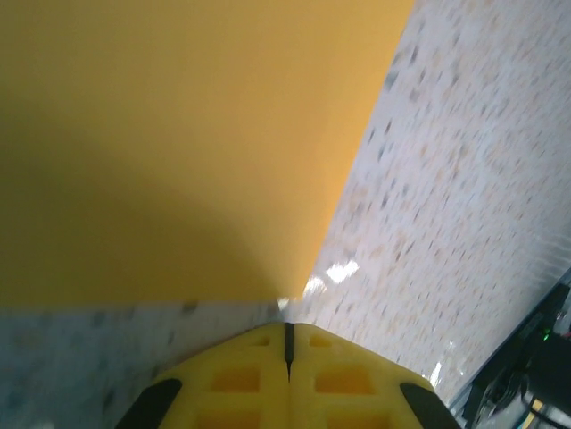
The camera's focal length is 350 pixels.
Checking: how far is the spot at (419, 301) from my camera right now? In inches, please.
5.8 in

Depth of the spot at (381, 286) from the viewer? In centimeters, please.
12.1 cm

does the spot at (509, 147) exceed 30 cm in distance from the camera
No

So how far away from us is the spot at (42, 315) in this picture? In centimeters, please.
5.4 cm

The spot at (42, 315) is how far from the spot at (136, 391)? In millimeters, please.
28 mm

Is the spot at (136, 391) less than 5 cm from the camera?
No

